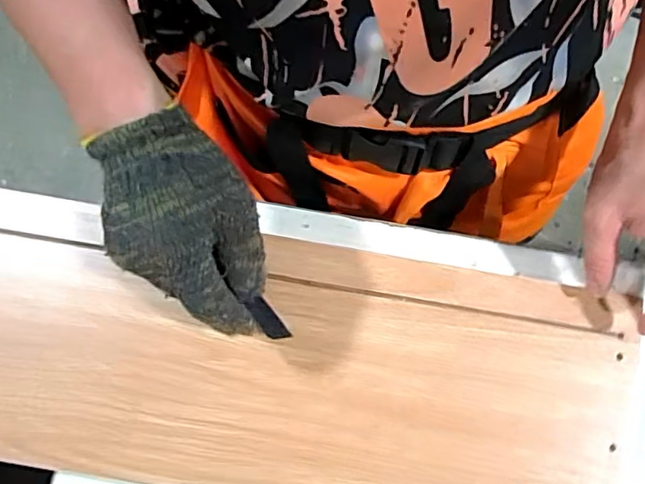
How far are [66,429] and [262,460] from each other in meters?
0.14

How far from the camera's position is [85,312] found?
44.7 cm

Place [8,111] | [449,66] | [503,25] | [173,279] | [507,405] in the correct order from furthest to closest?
[8,111] → [507,405] → [173,279] → [449,66] → [503,25]

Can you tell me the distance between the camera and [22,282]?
18.08 inches

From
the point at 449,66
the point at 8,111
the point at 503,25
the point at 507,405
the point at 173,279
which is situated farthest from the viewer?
the point at 8,111

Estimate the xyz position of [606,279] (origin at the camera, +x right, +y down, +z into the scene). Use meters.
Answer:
(0.197, 0.026, 0.362)

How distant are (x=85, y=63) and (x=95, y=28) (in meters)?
0.02

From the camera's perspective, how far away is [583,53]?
31.6 centimetres

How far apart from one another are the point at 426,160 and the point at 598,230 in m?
0.13

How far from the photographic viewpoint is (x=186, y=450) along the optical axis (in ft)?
1.31

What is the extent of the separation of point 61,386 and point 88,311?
0.180 ft

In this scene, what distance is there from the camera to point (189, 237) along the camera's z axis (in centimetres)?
32.8

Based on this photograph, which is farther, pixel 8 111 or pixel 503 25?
pixel 8 111

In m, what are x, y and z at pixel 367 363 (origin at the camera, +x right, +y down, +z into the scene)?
(0.034, 0.087, 0.402)

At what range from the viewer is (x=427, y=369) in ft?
1.30

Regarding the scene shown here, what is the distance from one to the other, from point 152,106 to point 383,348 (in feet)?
0.71

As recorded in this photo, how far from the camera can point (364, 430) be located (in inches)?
15.36

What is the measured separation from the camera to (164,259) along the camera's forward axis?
0.32 m

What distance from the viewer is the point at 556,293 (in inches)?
15.57

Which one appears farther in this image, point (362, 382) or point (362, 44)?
point (362, 382)

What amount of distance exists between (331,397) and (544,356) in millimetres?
156

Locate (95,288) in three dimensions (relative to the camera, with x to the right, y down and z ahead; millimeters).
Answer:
(-163, 35, 450)
